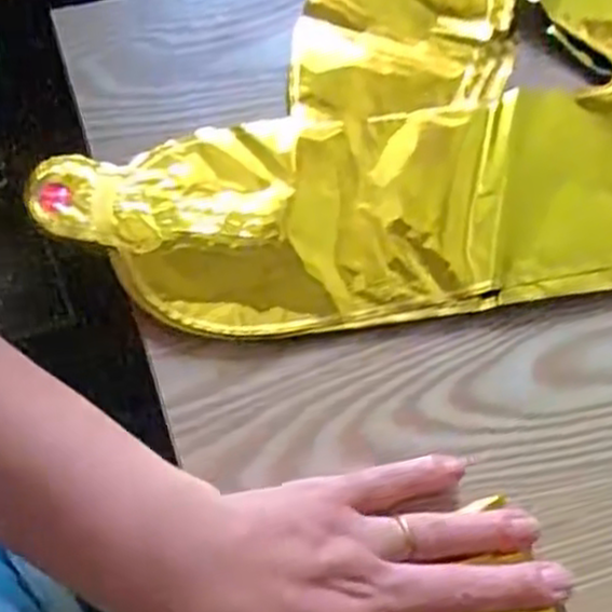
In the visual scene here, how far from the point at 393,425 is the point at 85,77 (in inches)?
9.06

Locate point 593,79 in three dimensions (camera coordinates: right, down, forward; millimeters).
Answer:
(146, -116, 447)

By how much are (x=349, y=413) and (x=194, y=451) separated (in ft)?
0.224

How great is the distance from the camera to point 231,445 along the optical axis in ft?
1.097

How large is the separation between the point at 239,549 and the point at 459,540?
0.310 ft

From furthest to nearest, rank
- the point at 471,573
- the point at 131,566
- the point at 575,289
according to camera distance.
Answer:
the point at 575,289 → the point at 471,573 → the point at 131,566

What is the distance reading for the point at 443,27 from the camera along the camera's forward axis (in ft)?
1.444

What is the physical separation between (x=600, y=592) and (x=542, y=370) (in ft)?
0.312

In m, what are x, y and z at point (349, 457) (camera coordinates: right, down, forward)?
(0.017, 0.065, 0.342)

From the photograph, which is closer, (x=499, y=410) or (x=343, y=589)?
(x=343, y=589)

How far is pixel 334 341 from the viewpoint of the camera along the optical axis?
359mm

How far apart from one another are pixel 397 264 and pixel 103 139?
155 mm

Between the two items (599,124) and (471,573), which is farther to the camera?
(599,124)

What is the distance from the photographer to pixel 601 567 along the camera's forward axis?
33.6cm

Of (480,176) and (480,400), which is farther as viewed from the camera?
(480,176)

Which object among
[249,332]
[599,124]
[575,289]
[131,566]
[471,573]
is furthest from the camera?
[599,124]

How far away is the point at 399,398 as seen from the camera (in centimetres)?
35.5

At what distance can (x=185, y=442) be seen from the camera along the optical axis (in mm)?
331

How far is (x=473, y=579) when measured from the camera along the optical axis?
12.22 inches

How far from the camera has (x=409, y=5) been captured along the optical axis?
1.466 feet

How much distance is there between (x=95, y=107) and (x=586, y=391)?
268 mm

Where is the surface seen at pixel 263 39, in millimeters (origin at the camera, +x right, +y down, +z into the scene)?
(-24, -138, 428)

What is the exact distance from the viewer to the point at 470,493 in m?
0.337
